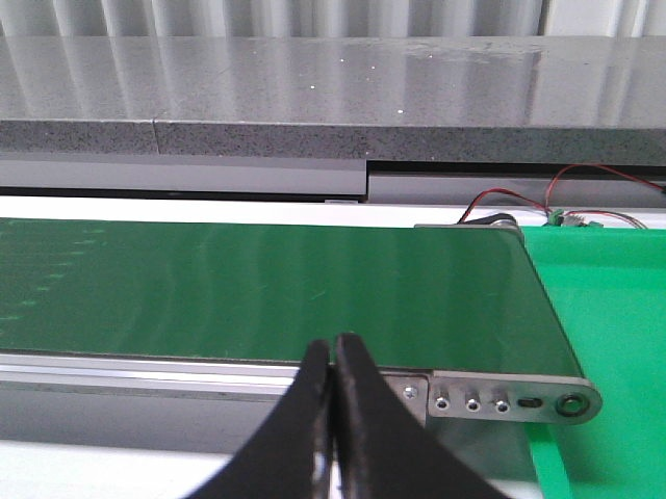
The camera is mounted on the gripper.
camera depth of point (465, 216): 504mm
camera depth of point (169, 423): 292mm
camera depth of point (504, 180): 562mm
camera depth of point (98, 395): 283mm
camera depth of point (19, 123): 561mm
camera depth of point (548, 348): 268mm
